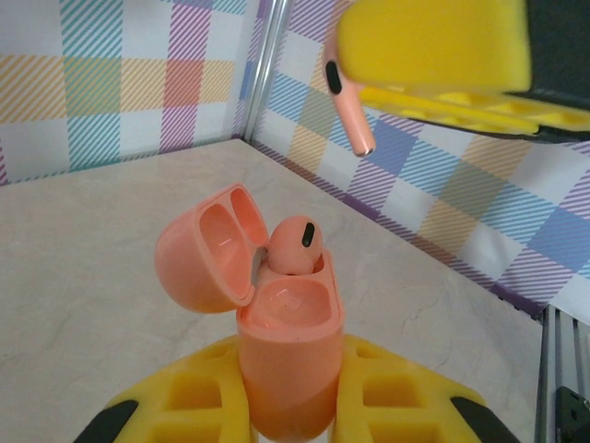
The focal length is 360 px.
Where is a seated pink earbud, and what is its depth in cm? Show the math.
Pixel: (296, 240)
Edges: (268, 245), (322, 245)
Span in pixels = 322 - 268 = 54 px
Real span ≈ 1.5 cm
Distance from the camera = focal length × real span / span in pixels = 360 × 1.5 / 54 = 10.0 cm
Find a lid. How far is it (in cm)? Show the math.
Pixel: (191, 272)
Edges: (189, 210), (242, 305)
Span in pixels = √((242 - 189)² + (305 - 210)²) = 109 px
Real span ≈ 2.0 cm
Distance from the camera = focal length × real span / span in pixels = 360 × 2.0 / 109 = 6.6 cm
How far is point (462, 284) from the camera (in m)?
0.62
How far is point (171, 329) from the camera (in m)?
0.39
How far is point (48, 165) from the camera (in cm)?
54.9
